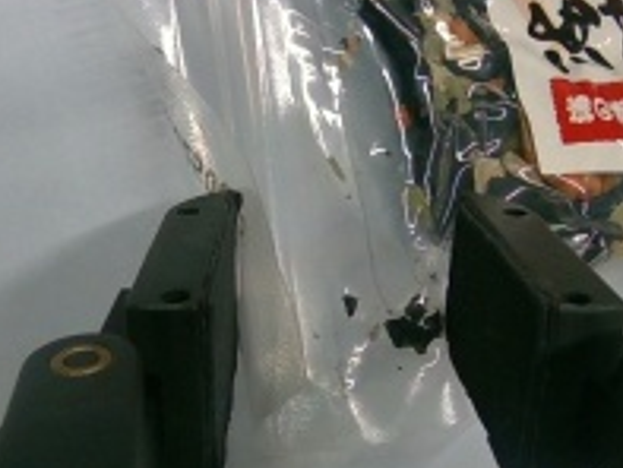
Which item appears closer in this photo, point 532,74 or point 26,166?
point 26,166

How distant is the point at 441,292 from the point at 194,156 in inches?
1.78

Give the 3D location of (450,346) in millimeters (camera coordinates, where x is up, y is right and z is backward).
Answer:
(-18, 22, -108)

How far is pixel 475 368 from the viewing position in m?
0.09

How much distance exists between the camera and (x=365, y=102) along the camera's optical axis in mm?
118

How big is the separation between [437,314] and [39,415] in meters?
0.06

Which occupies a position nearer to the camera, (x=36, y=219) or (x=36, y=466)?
(x=36, y=466)

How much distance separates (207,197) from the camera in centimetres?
10.6

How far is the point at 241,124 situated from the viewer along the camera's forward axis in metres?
0.11

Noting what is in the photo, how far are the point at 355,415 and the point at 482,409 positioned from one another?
0.02 metres

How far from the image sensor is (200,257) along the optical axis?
0.08 metres

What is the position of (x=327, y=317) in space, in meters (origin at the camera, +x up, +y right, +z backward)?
(-0.013, 0.002, -0.104)

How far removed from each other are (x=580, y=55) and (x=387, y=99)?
4.7 centimetres

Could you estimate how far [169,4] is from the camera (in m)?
0.12

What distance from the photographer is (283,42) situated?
0.387ft

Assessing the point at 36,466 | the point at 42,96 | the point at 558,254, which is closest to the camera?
the point at 36,466

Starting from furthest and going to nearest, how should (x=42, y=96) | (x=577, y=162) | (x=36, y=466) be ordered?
(x=577, y=162), (x=42, y=96), (x=36, y=466)

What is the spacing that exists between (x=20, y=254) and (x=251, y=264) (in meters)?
0.03

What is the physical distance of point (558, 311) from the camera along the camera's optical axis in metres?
0.07

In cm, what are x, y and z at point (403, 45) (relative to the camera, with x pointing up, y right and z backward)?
(3.3, 1.6, -12.5)

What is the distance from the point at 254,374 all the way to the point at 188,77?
1.95 inches

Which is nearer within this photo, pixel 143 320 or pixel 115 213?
pixel 143 320

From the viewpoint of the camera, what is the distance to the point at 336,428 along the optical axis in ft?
0.34
